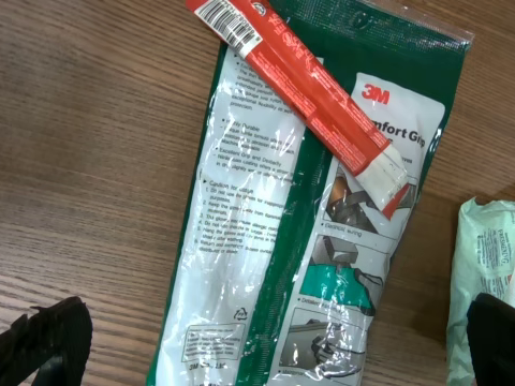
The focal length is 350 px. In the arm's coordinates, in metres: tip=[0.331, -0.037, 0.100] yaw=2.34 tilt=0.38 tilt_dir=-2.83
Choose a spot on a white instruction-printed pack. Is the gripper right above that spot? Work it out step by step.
White instruction-printed pack: pixel (290, 240)
Where the gripper would land: (254, 232)
Error right in the image ≈ 0.021 m
Error up in the image ≈ -0.006 m
Image right, in the arm's axes = (cos(yaw), sin(yaw)) = (cos(2.34), sin(2.34)) = (-0.696, 0.718)
Image up, in the arm's axes = (-sin(yaw), cos(yaw)) = (-0.718, -0.696)
Move = error right × image right + error up × image up = 0.021 × (-0.696, 0.718) + (-0.006) × (-0.718, -0.696) = (-0.010, 0.019) m
Goal = tip + move = (0.331, -0.037) + (-0.010, 0.019) = (0.321, -0.018) m
Distance to move = √((-0.010)² + 0.019²) = 0.021 m
Lined up (within 0.02 m)? 0.021 ≥ 0.02, so no
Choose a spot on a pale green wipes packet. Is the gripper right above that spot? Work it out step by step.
Pale green wipes packet: pixel (509, 231)
Where the gripper would land: (254, 232)
Error right in the image ≈ 0.151 m
Error up in the image ≈ -0.001 m
Image right, in the arm's axes = (cos(yaw), sin(yaw)) = (cos(2.34), sin(2.34)) = (-0.696, 0.718)
Image up, in the arm's axes = (-sin(yaw), cos(yaw)) = (-0.718, -0.696)
Move = error right × image right + error up × image up = 0.151 × (-0.696, 0.718) + (-0.001) × (-0.718, -0.696) = (-0.104, 0.109) m
Goal = tip + move = (0.331, -0.037) + (-0.104, 0.109) = (0.227, 0.072) m
Distance to move = √((-0.104)² + 0.109²) = 0.151 m
Lined up (within 0.02 m)? 0.151 ≥ 0.02, so no
